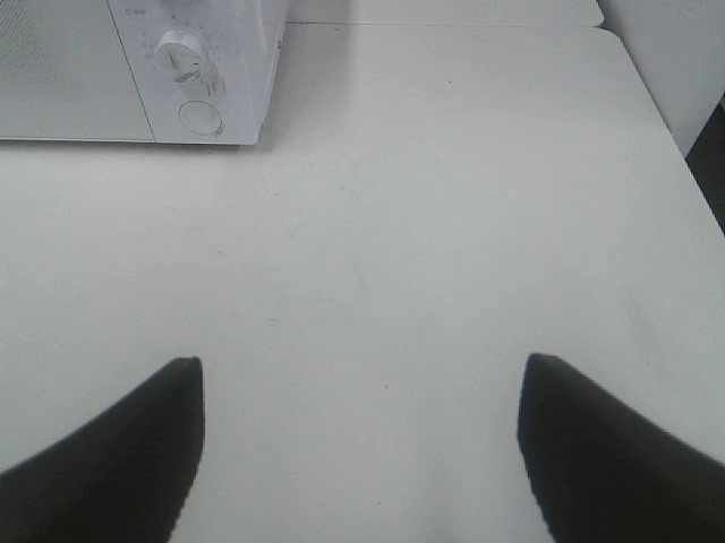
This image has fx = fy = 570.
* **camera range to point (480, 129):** 0.561 m.
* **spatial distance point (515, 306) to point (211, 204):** 0.266 m.
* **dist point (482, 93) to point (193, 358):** 0.400 m.
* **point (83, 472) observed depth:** 0.075 m.
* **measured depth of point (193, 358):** 0.389 m.
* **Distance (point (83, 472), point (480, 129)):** 0.531 m.
